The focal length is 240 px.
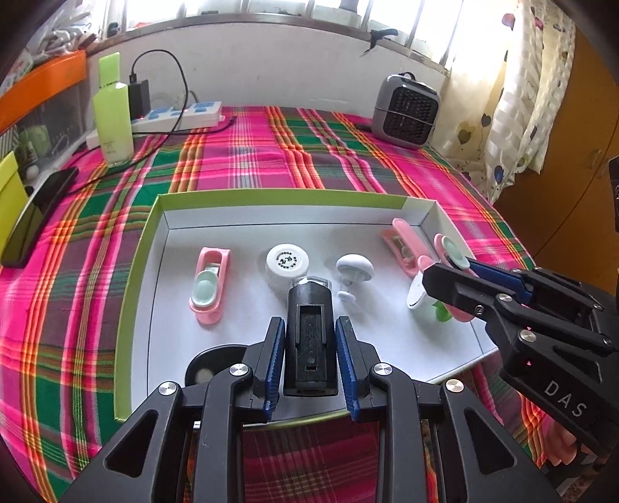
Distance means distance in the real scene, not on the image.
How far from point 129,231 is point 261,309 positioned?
13.6cm

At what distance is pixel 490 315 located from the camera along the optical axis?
0.08 meters

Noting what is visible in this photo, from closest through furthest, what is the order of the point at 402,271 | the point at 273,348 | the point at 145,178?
the point at 273,348 < the point at 402,271 < the point at 145,178

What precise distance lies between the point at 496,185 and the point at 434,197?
14.46 inches

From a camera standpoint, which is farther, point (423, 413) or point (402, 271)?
point (402, 271)

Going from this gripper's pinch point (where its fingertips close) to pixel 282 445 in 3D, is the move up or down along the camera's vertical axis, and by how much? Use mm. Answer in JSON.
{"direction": "down", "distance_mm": 60}

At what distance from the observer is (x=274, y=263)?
14.3 cm

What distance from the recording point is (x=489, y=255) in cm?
22.5

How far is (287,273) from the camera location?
5.52 inches

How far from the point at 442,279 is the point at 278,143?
0.899 ft

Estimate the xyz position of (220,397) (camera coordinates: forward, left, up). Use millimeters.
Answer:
(63, 28, -42)

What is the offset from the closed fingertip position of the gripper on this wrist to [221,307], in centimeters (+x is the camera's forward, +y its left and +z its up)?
(0.4, 5.3, 0.8)

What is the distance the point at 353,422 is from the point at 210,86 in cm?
60.0

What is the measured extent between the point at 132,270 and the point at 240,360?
7.6cm

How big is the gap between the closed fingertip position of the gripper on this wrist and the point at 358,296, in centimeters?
4.8

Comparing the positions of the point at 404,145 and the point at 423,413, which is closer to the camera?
the point at 423,413

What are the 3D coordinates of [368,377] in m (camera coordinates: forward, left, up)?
(0.075, -0.021, -0.040)

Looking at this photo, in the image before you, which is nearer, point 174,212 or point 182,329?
point 182,329

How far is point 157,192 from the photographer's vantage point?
0.637 ft

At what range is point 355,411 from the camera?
0.214ft

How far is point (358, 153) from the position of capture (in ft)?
1.02

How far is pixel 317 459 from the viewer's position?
0.311 feet

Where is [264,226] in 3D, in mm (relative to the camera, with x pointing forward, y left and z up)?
(185, 35, 29)

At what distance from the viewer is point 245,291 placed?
0.15 metres

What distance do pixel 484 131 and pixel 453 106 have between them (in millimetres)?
123

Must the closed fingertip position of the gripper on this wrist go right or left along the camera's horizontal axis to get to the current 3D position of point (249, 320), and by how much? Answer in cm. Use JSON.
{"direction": "left", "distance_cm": 3.6}

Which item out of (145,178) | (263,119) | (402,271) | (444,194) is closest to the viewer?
(402,271)
